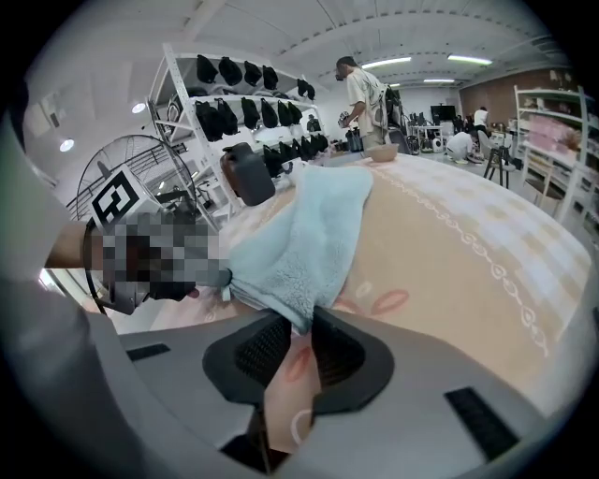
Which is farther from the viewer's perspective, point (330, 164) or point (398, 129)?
point (330, 164)

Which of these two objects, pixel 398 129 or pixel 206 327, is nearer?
pixel 206 327

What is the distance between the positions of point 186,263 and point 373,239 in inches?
8.18

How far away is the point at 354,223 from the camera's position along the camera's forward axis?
0.606ft

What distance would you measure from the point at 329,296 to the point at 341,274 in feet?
0.08

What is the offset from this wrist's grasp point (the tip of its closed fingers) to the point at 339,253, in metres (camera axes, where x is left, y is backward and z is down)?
(-0.047, -0.045, -0.036)

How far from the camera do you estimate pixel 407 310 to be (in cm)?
8.7

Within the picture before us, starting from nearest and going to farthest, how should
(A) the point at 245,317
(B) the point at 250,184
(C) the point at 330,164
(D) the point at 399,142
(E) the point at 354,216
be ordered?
(A) the point at 245,317 → (E) the point at 354,216 → (B) the point at 250,184 → (D) the point at 399,142 → (C) the point at 330,164

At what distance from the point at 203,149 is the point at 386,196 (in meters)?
0.94

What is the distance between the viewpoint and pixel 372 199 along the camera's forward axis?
0.24m

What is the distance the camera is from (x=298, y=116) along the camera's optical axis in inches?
49.14

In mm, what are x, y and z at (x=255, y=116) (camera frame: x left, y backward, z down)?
(345, -829, -897)

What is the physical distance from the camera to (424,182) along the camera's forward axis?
0.23m

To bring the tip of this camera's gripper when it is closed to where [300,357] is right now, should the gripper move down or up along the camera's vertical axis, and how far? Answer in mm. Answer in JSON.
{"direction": "down", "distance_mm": 39}

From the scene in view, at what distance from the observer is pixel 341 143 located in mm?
1725

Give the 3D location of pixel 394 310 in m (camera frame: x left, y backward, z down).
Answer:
(-0.072, -0.091, 0.057)

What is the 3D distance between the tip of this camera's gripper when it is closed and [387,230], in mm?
143

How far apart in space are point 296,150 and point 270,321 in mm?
1547

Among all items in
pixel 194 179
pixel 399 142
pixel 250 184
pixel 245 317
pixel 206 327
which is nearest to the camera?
pixel 206 327

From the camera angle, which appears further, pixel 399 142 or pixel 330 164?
pixel 330 164

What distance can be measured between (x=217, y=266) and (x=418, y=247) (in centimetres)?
22.1

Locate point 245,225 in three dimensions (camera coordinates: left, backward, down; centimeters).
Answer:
(15.0, -35.7, -3.0)

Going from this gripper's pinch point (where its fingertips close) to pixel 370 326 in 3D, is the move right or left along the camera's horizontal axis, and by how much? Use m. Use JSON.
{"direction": "right", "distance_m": 0.046}

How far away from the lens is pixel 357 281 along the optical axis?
12.5 cm

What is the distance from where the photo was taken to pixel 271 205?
0.42m

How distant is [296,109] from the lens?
1.21 m

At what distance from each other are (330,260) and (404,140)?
1660 millimetres
